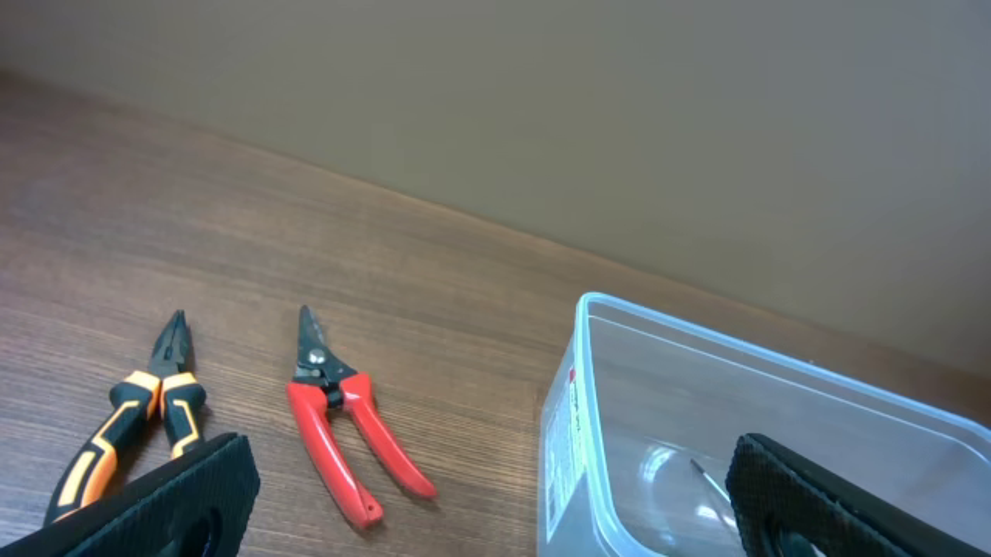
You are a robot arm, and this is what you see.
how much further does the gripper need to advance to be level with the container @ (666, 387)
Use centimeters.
Looks like 21.0 cm.
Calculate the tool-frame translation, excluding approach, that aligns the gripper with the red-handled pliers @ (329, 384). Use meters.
To center the red-handled pliers @ (329, 384) on the tool axis, the gripper moves 0.103 m to the left and 0.121 m down.
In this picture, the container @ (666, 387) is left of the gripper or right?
Right for the container @ (666, 387).
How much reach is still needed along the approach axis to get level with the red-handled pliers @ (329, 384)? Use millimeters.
About 178 mm.
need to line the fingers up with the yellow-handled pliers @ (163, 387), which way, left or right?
Left!
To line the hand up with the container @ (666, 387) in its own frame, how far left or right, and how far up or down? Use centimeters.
The in-plane displacement from the gripper axis to the container @ (666, 387) amounts to 11.8 cm to the right and 14.8 cm down.
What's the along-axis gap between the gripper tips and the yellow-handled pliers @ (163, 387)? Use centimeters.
Approximately 13.8 cm.
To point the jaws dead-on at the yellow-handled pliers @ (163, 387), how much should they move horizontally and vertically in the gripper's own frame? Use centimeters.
Move 17.4 cm to the left and 9.3 cm down.
